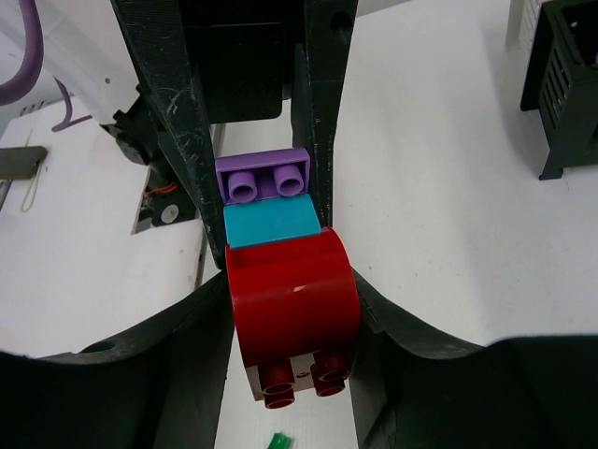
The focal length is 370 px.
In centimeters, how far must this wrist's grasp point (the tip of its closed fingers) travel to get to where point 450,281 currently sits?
27.0

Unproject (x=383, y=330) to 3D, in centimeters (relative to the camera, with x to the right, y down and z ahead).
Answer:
(1.8, 2.3, 8.2)

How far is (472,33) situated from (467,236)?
32.0cm

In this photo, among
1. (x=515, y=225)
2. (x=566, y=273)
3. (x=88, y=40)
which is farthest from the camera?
(x=88, y=40)

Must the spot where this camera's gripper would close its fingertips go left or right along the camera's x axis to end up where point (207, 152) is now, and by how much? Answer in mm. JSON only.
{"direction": "left", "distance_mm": 27}

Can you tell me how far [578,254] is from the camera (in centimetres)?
33.9

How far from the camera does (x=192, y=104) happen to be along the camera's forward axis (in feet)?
0.397

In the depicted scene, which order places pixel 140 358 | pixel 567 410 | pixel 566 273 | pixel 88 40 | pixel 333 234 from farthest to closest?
1. pixel 88 40
2. pixel 566 273
3. pixel 333 234
4. pixel 140 358
5. pixel 567 410

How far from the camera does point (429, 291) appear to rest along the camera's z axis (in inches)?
14.57

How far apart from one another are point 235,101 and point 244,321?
11.3 cm

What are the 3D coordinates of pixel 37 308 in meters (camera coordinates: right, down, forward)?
(-0.401, 0.124, 0.557)

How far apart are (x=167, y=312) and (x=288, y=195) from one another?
0.179 ft

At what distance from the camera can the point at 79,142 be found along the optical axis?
74.4 cm

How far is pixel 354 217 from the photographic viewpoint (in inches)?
17.33

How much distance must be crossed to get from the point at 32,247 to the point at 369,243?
58.8 centimetres

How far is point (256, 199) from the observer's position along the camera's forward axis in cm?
12.9

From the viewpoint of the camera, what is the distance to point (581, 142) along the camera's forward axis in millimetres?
330

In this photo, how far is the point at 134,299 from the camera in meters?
0.496

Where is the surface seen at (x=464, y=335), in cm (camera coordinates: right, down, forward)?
(15.2, 10.0, 34.0)

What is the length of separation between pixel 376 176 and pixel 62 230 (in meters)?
0.536

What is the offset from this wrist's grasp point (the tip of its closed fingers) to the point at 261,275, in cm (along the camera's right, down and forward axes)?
(-0.5, -0.6, -4.9)

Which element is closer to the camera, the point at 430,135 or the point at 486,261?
the point at 486,261

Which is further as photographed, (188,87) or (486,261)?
(486,261)

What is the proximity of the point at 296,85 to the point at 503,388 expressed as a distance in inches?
5.28

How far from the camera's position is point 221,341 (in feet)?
0.396

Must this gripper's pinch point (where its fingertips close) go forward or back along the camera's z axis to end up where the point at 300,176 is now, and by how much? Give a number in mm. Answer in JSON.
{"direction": "back", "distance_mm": 23}
